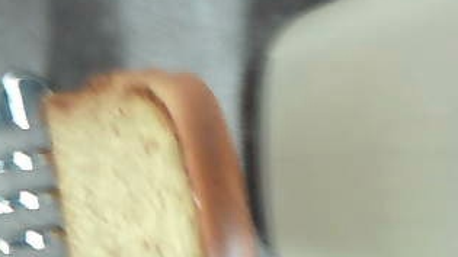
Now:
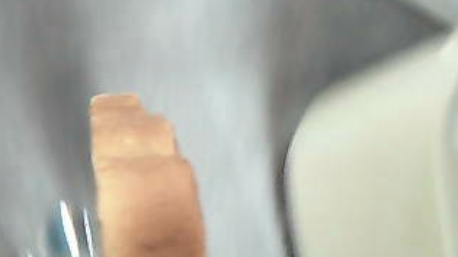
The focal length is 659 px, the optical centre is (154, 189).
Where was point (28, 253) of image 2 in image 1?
out of view
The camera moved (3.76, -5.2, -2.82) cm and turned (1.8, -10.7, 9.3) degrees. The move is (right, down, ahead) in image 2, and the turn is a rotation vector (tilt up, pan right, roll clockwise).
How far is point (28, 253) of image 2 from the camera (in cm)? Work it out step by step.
Same point in image 1: out of view, so can't triangulate
Depth ≈ 35.5 cm
